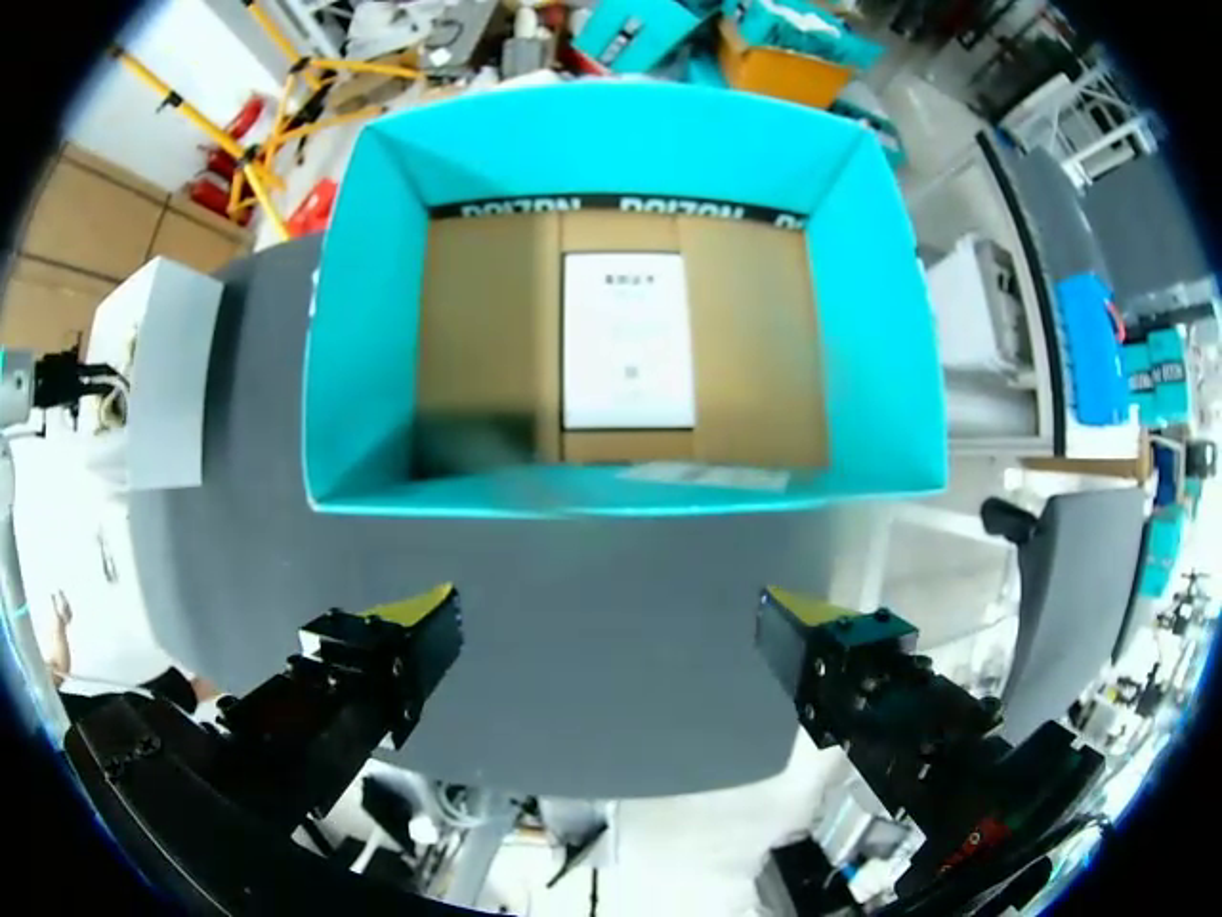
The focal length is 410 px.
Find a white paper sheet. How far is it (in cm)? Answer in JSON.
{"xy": [627, 341], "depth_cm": 34.6}
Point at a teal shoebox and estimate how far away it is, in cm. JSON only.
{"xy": [373, 325], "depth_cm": 26.3}
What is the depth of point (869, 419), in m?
0.282
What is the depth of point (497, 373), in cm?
34.6
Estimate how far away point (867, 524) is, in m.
0.356
